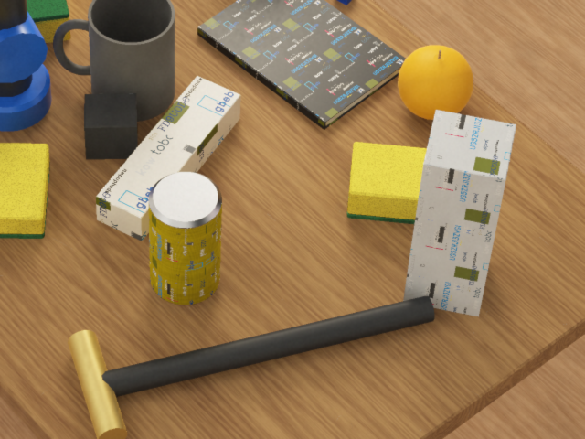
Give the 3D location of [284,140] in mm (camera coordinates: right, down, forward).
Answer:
(-8, -79, 1954)

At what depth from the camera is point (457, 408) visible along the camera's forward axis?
5.764ft

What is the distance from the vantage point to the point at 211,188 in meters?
1.75

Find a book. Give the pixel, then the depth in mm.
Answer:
[304,54], 2016 mm

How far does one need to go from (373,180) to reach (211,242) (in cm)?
19.9

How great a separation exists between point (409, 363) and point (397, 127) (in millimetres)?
292

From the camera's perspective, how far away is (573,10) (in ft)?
9.92

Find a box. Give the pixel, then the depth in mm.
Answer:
(168, 154), 1887 mm

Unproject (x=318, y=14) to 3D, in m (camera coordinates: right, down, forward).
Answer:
(0.028, -0.217, 2.054)

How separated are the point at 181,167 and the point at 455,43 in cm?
116.6

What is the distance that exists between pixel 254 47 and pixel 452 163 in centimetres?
40.5

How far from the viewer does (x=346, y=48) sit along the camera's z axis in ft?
6.64

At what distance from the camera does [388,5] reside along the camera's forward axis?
9.880ft

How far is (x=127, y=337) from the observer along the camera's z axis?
1790mm

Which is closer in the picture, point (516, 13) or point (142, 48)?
point (142, 48)

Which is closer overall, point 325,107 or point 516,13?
point 325,107

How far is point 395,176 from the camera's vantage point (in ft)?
6.16

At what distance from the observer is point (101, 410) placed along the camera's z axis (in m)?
1.71
